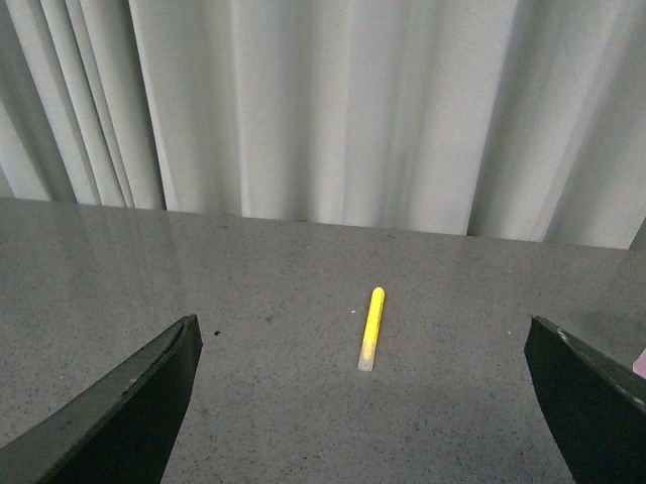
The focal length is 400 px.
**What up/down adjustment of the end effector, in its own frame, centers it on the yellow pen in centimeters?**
down 24.8 cm

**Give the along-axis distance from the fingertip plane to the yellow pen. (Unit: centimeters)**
27.1 cm

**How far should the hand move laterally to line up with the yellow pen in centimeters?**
right 4.6 cm

